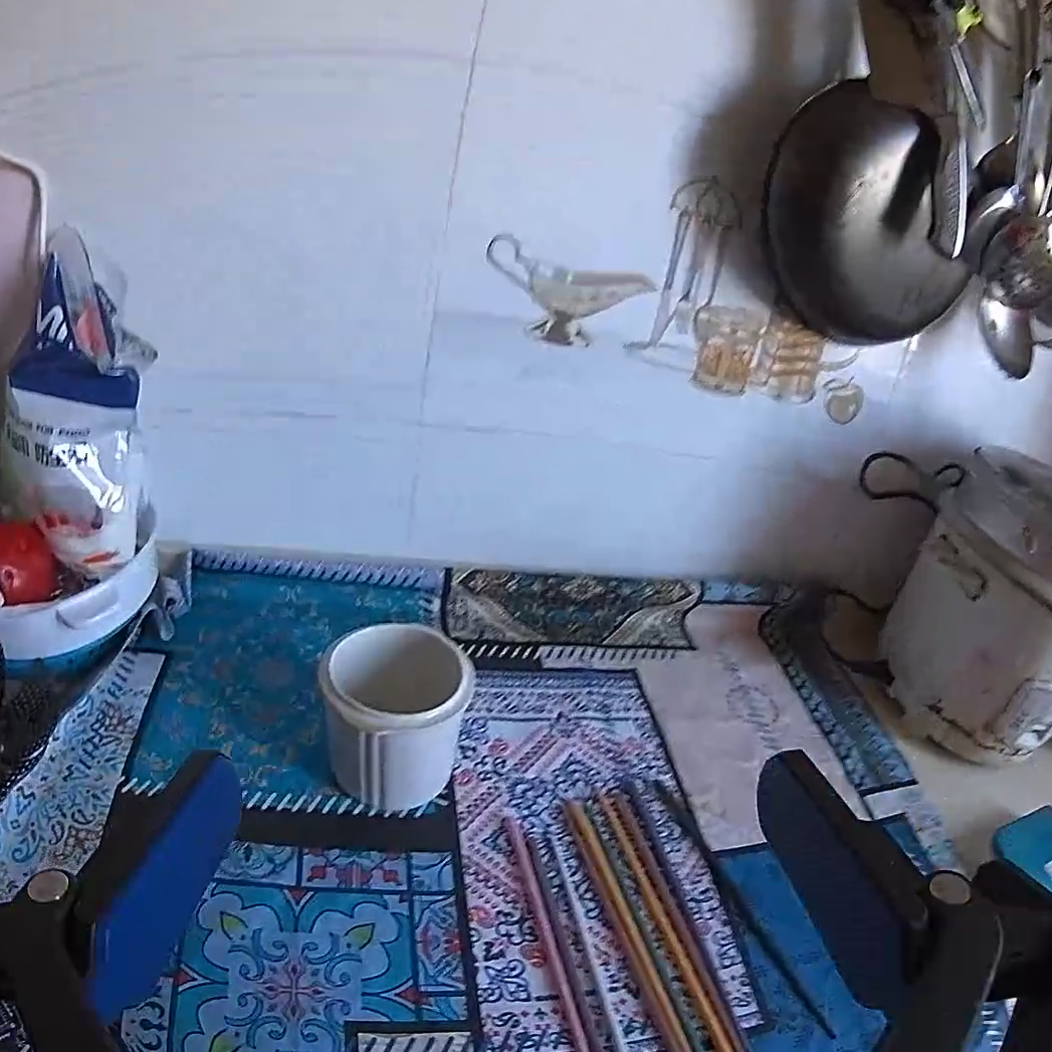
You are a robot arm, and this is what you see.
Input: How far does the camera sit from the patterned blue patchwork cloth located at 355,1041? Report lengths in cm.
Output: 25.0 cm
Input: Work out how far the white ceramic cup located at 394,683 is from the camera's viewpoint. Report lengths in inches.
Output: 15.6 in
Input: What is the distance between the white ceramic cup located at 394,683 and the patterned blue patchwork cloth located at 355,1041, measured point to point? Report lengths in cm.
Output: 22.7 cm
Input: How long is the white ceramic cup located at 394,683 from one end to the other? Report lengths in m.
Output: 0.121 m
